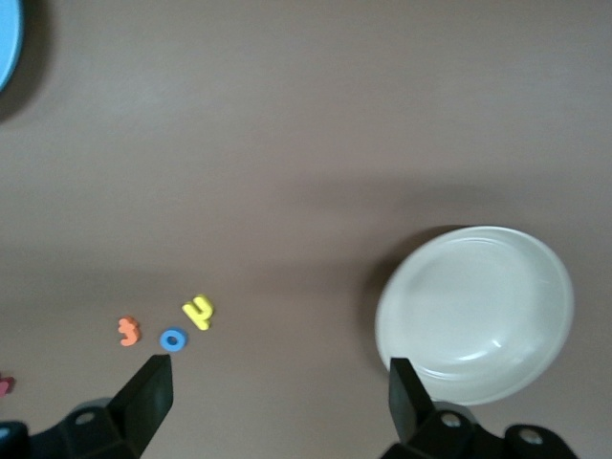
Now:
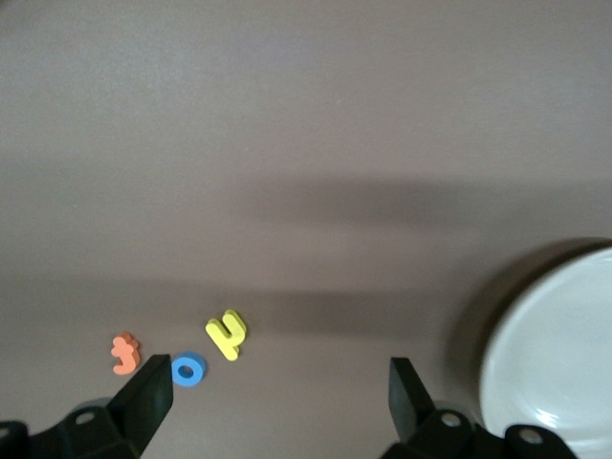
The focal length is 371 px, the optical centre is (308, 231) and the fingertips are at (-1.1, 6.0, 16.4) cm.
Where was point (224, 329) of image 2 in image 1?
[196, 308]
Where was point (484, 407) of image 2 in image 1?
[379, 348]
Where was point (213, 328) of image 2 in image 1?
[189, 308]
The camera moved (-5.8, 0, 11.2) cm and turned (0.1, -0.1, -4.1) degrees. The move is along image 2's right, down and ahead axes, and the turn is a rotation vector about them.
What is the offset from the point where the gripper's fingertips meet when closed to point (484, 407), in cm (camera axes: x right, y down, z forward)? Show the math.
Match in image 1: (379, 348)
Lens distortion: small
Without the rotation = (379, 348) rotated by (-0.1, 0.1, 4.1) degrees = (371, 354)
Disparity in x = 371 - 484 = -113 px
Pixels from centre = 371 - 308 = 63 px
Depth = (focal length * move right - pixels from centre * move ahead) / disparity = (371 * (-5.8) - 63 * 11.2) / (-113) = (-2151.8 - 705.6) / (-113) = -2857.4 / (-113) = 25.3 cm
Right of the camera ≈ 12.1 cm
Down from the camera ≈ 12.2 cm
Offset = (right, down, depth) - fingertips = (12.1, 12.2, 25.3) - (-1.1, 6.0, 16.4) = (13.2, 6.2, 8.9) cm
Would the fingertips close on that exact spot? no
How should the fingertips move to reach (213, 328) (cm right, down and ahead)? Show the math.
Match in image 1: (189, 308)
Lens distortion: small
Without the rotation = (189, 308) rotated by (-0.1, 0.1, 4.1) degrees = (184, 300)
Disparity in x = 184 - 213 = -29 px
Pixels from centre = 184 - 308 = -124 px
Depth = (focal length * move right - pixels from centre * move ahead) / disparity = (371 * (-5.8) - (-124) * 11.2) / (-29) = (-2151.8 - (-1388.8)) / (-29) = -763 / (-29) = 26.3 cm
Right of the camera = (x - centre x) * depth / focal length = (213 - 308) * 26.3 / 371 = -6.7 cm
Down from the camera = (y - centre y) * depth / focal length = (328 - 231) * 26.3 / 371 = 6.9 cm
Offset = (right, down, depth) - fingertips = (-6.7, 6.9, 26.3) - (-1.1, 6.0, 16.4) = (-5.6, 0.9, 9.9) cm
Would the fingertips close on that exact spot? no
